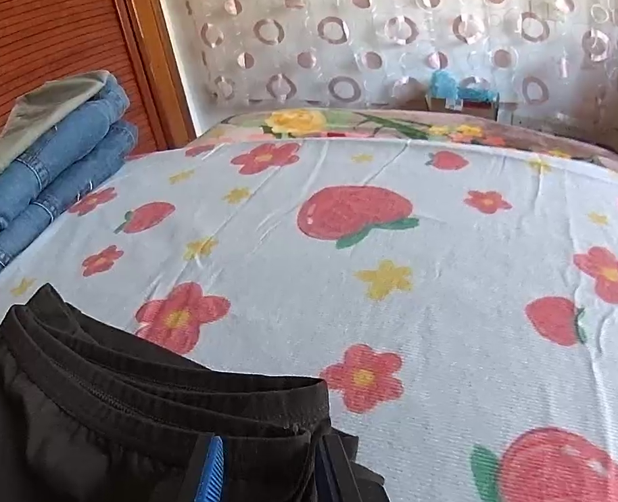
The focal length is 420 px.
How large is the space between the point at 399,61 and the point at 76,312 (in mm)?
2066

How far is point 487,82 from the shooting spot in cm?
186.9

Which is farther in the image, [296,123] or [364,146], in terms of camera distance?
[296,123]

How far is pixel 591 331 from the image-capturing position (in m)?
0.177

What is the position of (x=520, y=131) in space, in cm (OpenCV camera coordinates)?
(72.4, -44.2, 132.9)

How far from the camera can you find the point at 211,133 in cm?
143.5

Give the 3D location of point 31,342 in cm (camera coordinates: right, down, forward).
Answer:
(-12.6, 3.6, 16.5)

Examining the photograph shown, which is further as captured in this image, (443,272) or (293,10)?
(293,10)

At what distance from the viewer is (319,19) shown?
75.41 inches

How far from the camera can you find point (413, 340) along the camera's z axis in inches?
7.33

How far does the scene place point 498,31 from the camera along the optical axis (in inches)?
67.22

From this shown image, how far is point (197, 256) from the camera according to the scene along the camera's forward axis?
0.263 meters

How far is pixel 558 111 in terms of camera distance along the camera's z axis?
179.6 centimetres

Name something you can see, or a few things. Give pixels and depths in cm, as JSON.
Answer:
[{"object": "bed", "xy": [474, 258], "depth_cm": 22.9}, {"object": "pants", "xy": [109, 448], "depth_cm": 13.3}]

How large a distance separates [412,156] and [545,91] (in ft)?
6.305

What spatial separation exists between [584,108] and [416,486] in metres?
2.234

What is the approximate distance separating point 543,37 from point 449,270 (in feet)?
6.680

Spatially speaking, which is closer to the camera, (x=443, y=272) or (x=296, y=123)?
(x=443, y=272)
